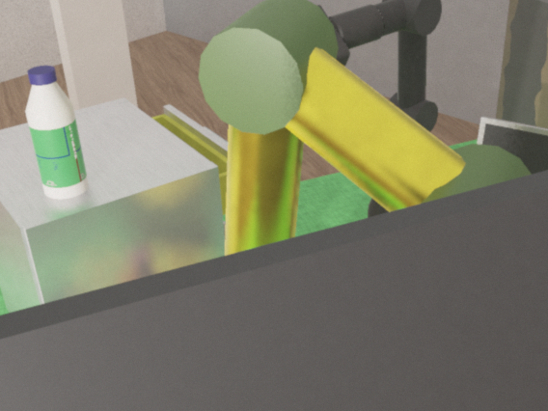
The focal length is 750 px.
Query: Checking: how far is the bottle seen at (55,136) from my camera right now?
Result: approximately 873 millimetres
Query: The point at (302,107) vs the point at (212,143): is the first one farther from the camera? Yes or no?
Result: no
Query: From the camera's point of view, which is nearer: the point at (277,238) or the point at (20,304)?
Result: the point at (277,238)
